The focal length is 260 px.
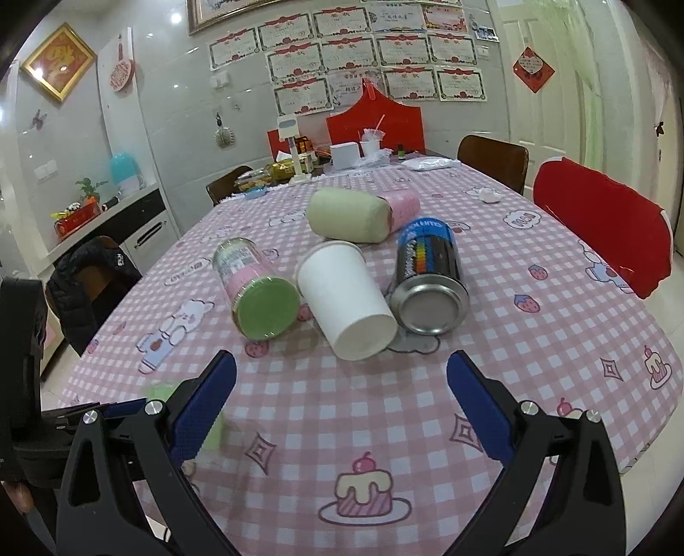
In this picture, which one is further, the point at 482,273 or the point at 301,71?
the point at 301,71

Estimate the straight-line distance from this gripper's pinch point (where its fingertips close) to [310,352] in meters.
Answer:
0.11

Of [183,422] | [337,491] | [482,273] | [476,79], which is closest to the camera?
[183,422]

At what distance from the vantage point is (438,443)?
139 millimetres

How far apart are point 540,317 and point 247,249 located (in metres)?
0.32

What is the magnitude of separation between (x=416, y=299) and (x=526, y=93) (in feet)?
7.86

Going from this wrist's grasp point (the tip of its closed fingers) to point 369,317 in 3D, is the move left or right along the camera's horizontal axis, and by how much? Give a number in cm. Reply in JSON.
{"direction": "right", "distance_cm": 1.9}

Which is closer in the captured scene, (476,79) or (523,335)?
(523,335)

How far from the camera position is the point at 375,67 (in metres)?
0.96

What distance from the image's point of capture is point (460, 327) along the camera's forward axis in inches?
8.57

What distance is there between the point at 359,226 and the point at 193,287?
0.27 m

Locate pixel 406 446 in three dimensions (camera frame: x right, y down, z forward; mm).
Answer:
(43, 108, 143)

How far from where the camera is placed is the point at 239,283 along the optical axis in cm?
21.9

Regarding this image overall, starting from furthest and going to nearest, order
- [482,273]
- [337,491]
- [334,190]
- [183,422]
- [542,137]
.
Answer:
[542,137] → [334,190] → [482,273] → [337,491] → [183,422]

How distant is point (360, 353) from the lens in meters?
0.20

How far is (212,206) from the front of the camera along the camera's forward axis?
1.37 m

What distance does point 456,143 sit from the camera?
1159 millimetres

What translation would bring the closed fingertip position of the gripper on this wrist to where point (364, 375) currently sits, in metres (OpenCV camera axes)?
(0.018, 0.039, 0.069)

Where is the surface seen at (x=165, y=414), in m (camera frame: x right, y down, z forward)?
(-0.055, 0.043, 0.062)

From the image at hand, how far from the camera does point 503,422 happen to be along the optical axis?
0.06 metres

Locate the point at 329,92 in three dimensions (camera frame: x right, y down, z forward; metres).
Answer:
(-0.049, -0.901, 1.043)

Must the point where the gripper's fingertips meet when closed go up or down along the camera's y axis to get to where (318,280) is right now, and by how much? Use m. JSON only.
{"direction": "up", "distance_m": 0.035}

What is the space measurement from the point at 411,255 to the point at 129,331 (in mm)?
398

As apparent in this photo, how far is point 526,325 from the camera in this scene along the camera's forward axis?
0.20 metres

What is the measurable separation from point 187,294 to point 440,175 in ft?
2.10

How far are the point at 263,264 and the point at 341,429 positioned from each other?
16.3cm
